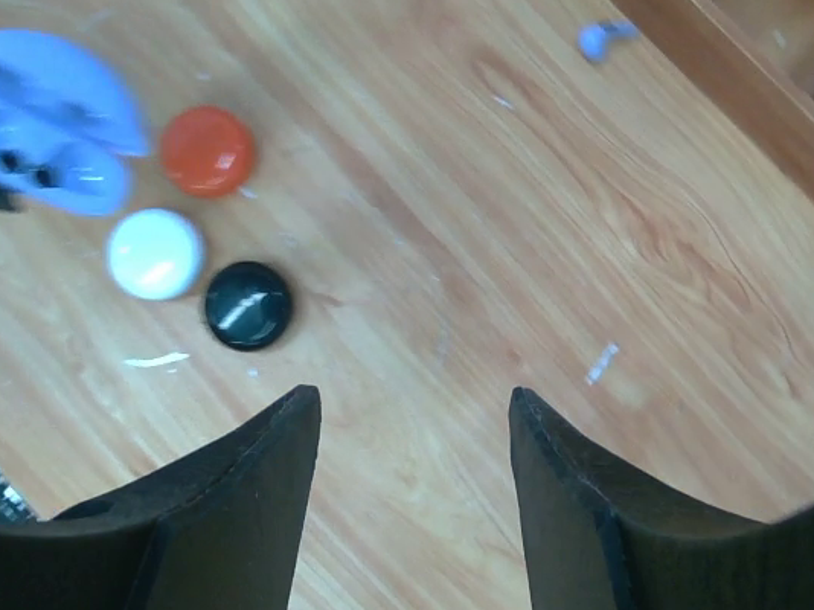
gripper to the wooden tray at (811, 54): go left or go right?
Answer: Right.
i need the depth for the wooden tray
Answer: 32.7 centimeters.
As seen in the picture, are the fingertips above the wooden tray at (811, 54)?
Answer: No.
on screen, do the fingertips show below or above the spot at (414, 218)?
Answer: Below.
